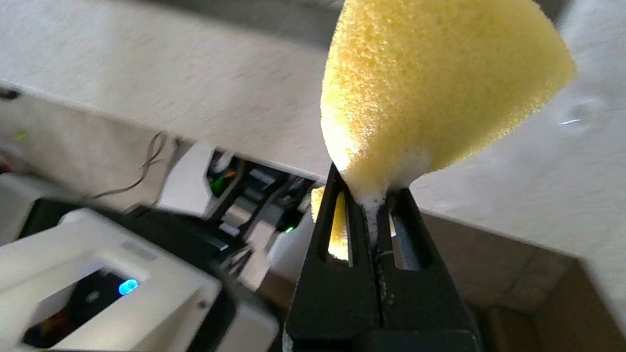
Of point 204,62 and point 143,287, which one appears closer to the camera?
point 204,62

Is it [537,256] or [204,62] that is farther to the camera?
[537,256]

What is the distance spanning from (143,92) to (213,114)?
0.065 m

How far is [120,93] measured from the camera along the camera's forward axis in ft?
1.049

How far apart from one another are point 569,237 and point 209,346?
398 millimetres

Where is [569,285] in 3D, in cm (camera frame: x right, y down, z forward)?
(84.0, 35.8, 109.9)

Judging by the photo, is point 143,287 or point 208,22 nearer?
point 208,22

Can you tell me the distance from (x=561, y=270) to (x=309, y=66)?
1274mm

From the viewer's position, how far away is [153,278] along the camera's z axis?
1.343 ft

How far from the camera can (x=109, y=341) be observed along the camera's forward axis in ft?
1.008

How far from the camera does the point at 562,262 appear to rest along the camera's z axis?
1.145m

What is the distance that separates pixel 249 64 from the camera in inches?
11.11

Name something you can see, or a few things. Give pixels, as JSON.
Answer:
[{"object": "sponge", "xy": [437, 81]}]

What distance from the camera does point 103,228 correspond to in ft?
1.493

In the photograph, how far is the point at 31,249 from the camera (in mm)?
374

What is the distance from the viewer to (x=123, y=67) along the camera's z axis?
30.7 centimetres

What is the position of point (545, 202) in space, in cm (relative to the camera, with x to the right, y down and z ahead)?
(18.3, 2.1, 26.7)

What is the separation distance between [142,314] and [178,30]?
0.877ft
